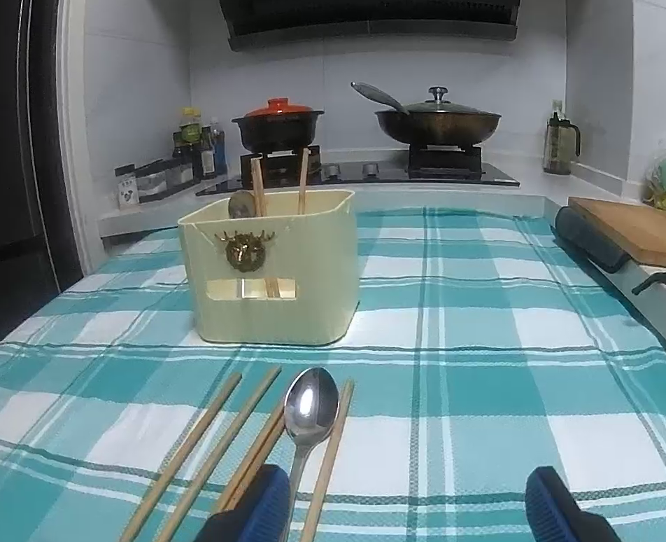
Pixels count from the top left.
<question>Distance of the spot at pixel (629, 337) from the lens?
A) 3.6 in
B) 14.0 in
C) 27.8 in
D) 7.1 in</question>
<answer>B</answer>
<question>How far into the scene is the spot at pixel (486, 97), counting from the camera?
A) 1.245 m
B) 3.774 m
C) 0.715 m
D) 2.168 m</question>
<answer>A</answer>
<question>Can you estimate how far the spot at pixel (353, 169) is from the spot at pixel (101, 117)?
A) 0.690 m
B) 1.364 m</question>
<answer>A</answer>
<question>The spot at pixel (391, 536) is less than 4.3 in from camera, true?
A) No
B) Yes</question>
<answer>A</answer>
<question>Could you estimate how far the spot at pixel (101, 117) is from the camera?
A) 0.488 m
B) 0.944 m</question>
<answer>B</answer>
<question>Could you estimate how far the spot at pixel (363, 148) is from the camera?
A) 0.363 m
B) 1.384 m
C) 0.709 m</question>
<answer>B</answer>
